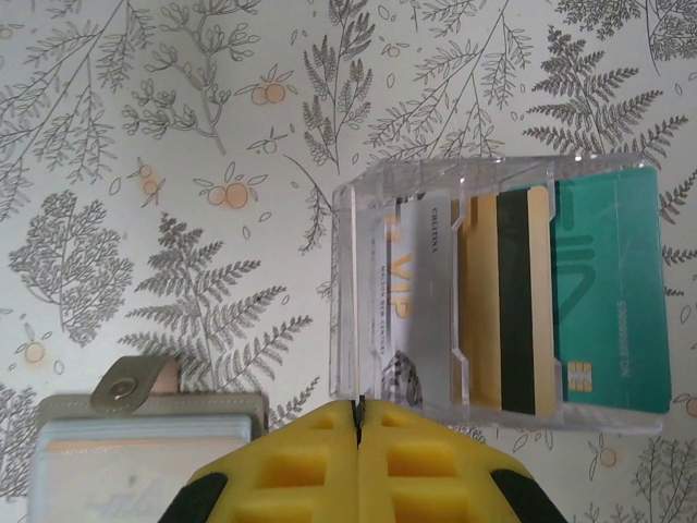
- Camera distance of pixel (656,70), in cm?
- 23.2 cm.
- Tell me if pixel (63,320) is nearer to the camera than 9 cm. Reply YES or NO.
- NO
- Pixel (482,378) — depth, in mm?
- It's roughly 169 mm from the lens.
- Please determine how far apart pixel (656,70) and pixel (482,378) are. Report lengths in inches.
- 7.9 in
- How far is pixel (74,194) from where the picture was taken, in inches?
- Its depth is about 8.3 in.
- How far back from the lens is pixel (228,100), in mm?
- I'd say 219 mm.
